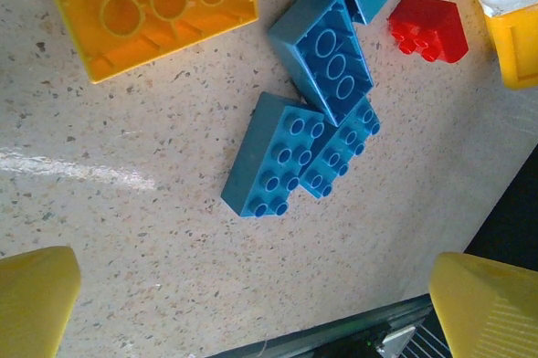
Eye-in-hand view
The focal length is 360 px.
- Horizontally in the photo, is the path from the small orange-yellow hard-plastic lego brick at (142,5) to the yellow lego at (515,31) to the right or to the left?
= right
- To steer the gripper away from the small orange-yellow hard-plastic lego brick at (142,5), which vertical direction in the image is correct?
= down
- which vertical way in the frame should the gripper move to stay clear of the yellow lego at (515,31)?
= down
